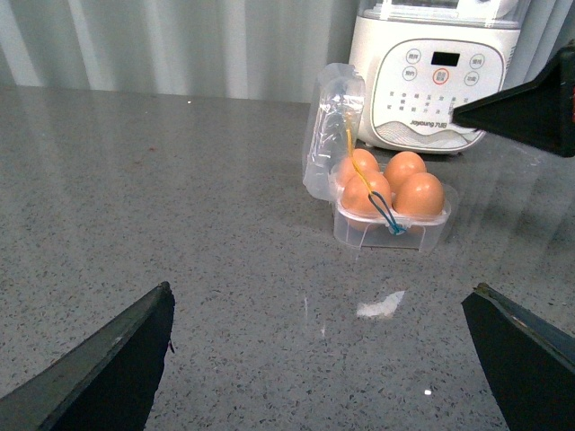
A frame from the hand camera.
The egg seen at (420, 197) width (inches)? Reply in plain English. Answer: A grasp on the egg seen at (420, 197) requires a jaw opening of about 1.5 in.
